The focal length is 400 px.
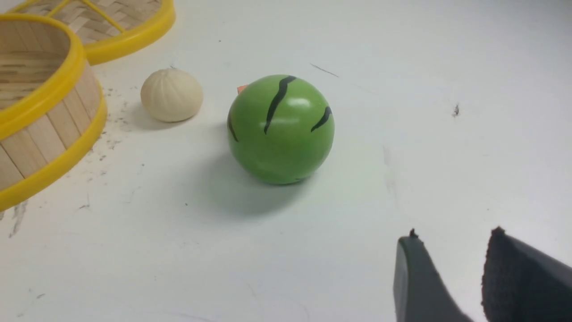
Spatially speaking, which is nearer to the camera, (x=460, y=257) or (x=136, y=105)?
(x=460, y=257)

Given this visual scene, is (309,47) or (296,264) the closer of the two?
(296,264)

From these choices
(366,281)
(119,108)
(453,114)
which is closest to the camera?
(366,281)

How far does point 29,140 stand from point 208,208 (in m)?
0.135

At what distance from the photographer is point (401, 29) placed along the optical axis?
1.553 feet

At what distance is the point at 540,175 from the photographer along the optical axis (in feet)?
0.959

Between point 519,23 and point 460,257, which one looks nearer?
point 460,257

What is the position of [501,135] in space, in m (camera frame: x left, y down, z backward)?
(-0.166, -0.026, -0.326)

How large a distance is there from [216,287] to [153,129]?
0.577 feet

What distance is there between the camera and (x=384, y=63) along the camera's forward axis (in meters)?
0.419

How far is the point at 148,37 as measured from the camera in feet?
1.540

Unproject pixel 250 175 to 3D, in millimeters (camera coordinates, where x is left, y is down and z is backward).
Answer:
(33, 6, -306)

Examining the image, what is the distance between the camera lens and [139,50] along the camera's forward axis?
467mm

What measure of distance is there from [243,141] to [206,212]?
0.061 m

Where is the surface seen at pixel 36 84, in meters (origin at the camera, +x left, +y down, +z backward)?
(0.235, -0.076, -0.370)

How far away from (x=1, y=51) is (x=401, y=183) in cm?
41.0

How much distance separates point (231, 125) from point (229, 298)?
10.8 centimetres

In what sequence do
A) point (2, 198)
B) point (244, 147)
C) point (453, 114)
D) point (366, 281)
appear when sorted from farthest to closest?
point (453, 114), point (2, 198), point (244, 147), point (366, 281)

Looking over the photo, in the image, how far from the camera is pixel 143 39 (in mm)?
464

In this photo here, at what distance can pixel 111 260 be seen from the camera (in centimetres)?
25.8

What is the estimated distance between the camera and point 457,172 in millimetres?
299

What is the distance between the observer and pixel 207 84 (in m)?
0.407

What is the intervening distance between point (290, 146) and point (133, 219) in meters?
0.123
